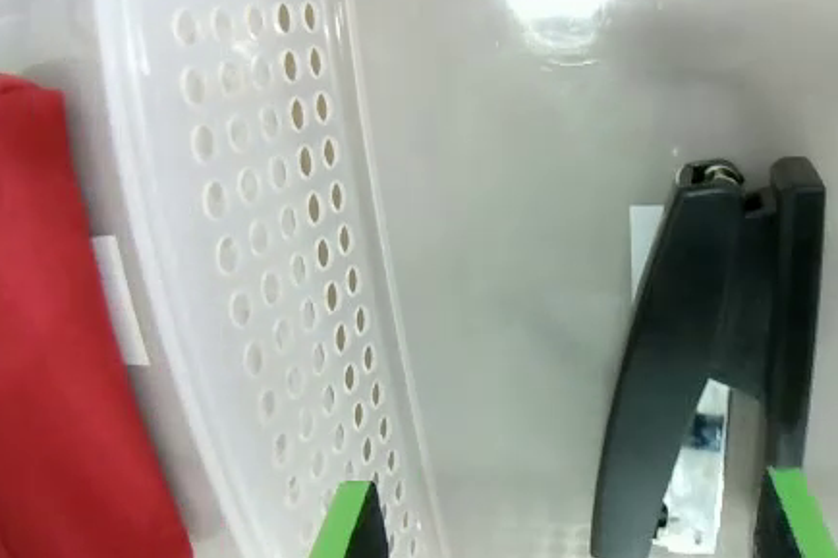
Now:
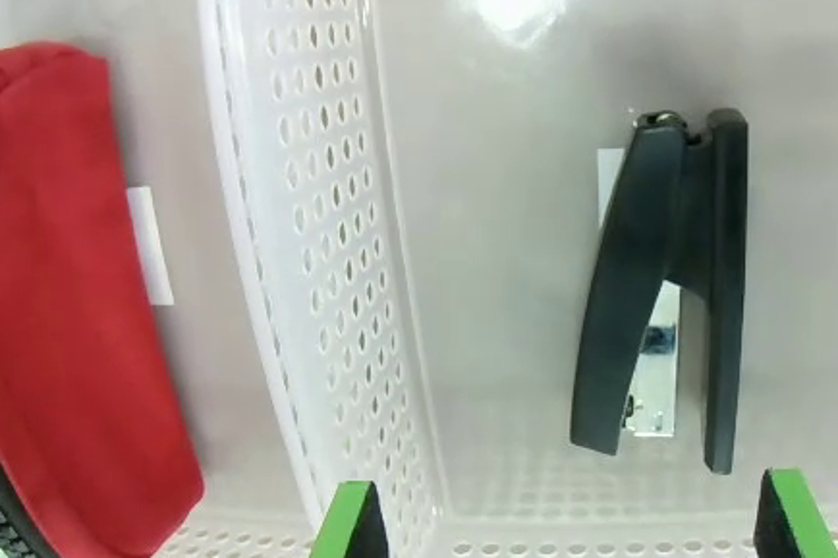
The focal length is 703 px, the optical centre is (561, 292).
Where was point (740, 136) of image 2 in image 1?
[813, 201]
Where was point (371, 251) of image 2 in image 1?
[352, 326]
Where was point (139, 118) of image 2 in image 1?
[101, 157]
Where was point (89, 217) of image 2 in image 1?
[45, 272]
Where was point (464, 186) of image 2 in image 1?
[465, 246]
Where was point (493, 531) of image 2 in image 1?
out of view
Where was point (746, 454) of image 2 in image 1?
hidden
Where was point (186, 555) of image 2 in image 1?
out of view
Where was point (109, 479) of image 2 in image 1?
out of view
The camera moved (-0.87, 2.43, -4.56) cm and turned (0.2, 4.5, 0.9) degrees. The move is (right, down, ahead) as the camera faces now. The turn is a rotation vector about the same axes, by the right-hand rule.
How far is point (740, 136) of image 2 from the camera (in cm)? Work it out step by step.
In image 1: (813, 201)
Lens distortion: too large to triangulate
Depth by eye ≈ 19.1 cm
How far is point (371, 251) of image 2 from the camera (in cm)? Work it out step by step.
In image 1: (352, 326)
Lens distortion: small
Without the rotation = (352, 326) rotated by (-0.2, -4.5, -0.9) degrees = (291, 333)
Parallax in y = 333 − 251 = 82 px
Pixels from centre = 333 − 292 = 41 px
Depth = (focal length × move down − pixels from centre × move ahead) / parallax = (703 × 2.43 − 41 × (-4.56)) / 82 = (1708.29 − (-186.96)) / 82 = 1895.25 / 82 = 23.1 cm
